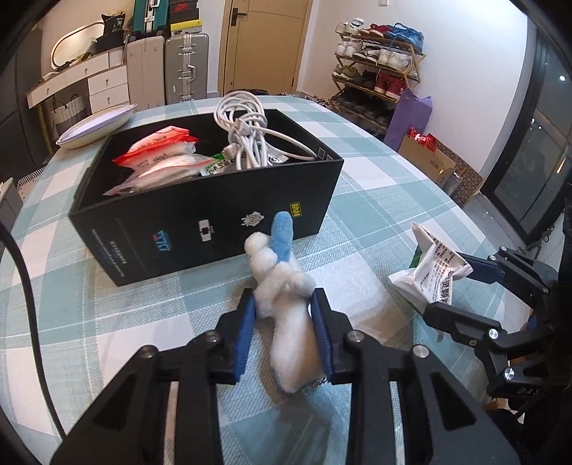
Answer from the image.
If I'm looking through this camera, how far away is the spot at (274, 66)? Answer: 1.894 meters, roughly.
Depth-wise, which is further back, the spot at (276, 290) or the spot at (226, 270)? Answer: The spot at (226, 270) is the more distant one.
Work out whether the spot at (279, 285) or the spot at (440, 126) is the more distant one. Answer: Farther: the spot at (440, 126)
Please report the distance between the lens and the spot at (142, 320). Answer: Roughly 0.118 meters.
